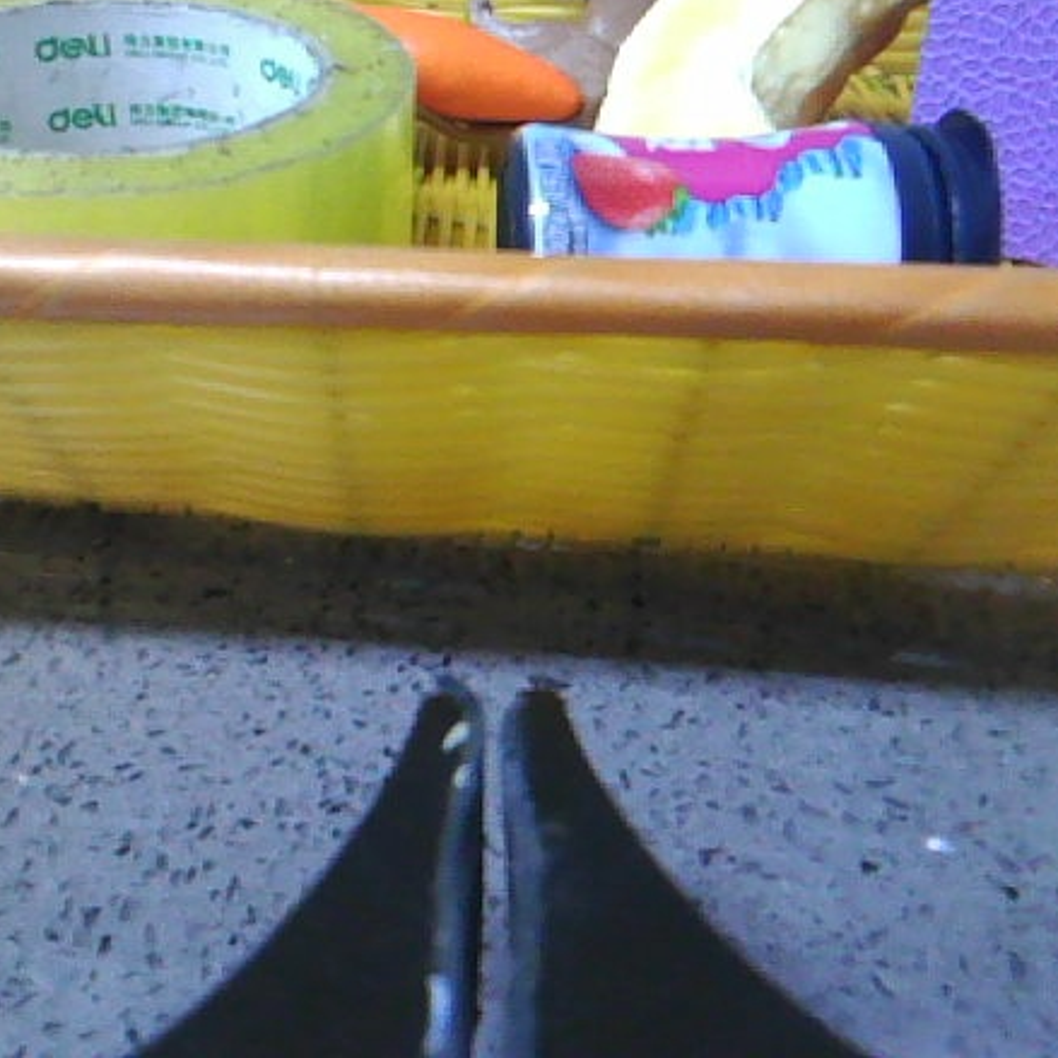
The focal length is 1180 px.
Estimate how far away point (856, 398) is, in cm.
13.3
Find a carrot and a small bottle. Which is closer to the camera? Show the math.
Carrot: at (473, 75), depth ≈ 28.7 cm
Small bottle: at (839, 191), depth ≈ 19.0 cm
Depths: 19.0 < 28.7
Closer to the camera: small bottle
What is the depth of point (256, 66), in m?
0.242
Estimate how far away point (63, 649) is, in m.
0.176
